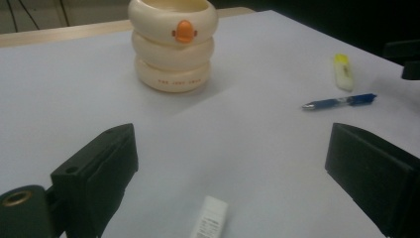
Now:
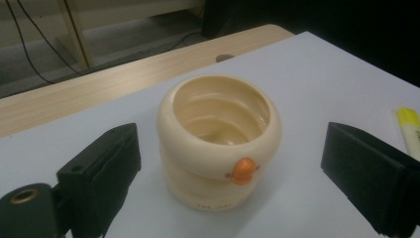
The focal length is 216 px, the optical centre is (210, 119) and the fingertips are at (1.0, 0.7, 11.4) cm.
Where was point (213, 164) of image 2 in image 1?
[163, 23]
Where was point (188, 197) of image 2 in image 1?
[151, 74]
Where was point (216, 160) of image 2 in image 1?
[165, 20]
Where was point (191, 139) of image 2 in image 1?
[148, 7]
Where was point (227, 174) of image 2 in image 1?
[173, 31]
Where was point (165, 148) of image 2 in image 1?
[133, 22]
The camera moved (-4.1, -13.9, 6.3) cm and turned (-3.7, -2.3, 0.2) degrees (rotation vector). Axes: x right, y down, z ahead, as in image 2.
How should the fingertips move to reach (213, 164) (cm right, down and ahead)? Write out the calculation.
Match in image 1: (163, 23)
Lens distortion: small
With the camera's turn undone = (163, 23) rotated by (3.7, 2.3, -0.2) degrees = (170, 7)
Disparity in y = 7 − 164 = -157 px
Pixels from centre = 7 − 119 = -112 px
Depth = (focal length × move down − pixels from centre × move ahead) / disparity = (216 × (-13.9) − (-112) × 6.3) / (-157) = (-3002.4 − (-705.6)) / (-157) = -2296.8 / (-157) = 14.6 cm
Right of the camera = (x − centre x) × depth / focal length = (213 − 210) × 14.6 / 216 = 0.2 cm
Down from the camera = (y − centre y) × depth / focal length = (164 − 119) × 14.6 / 216 = 3.0 cm
From the fingertips = (right, down, depth) − fingertips = (0.2, 3.0, 14.6) − (1.0, 0.7, 11.4) = (-0.8, 2.3, 3.2) cm
Between the fingers? no
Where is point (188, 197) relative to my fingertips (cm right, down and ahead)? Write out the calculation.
Match in image 1: (151, 74)
Lens distortion: small
With the camera's turn undone = (151, 74) rotated by (3.7, 2.3, -0.2) degrees = (159, 60)
Disparity in y = 60 − 197 = -137 px
Pixels from centre = 60 − 119 = -59 px
Depth = (focal length × move down − pixels from centre × move ahead) / disparity = (216 × (-13.9) − (-59) × 6.3) / (-137) = (-3002.4 − (-371.7)) / (-137) = -2630.7 / (-137) = 19.2 cm
Right of the camera = (x − centre x) × depth / focal length = (188 − 210) × 19.2 / 216 = -2.0 cm
Down from the camera = (y − centre y) × depth / focal length = (197 − 119) × 19.2 / 216 = 6.9 cm
From the fingertips = (right, down, depth) − fingertips = (-2.0, 6.9, 19.2) − (1.0, 0.7, 11.4) = (-3.0, 6.2, 7.8) cm
Between the fingers? no
